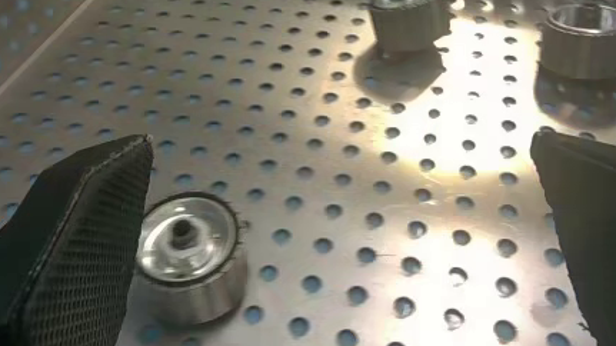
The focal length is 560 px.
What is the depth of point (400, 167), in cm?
21.6
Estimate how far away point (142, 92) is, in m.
0.261
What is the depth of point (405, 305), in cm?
17.5
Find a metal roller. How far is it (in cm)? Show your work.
Location: (585, 36)
Edge pixels: (583, 79), (590, 2)
Size in the image = √((590 − 583)² + (79 − 2)²) = 77 px
Actual size ≈ 3.4 cm
Depth = focal length × actual size ÷ size in the image = 560 × 3.4 ÷ 77 = 24.7 cm
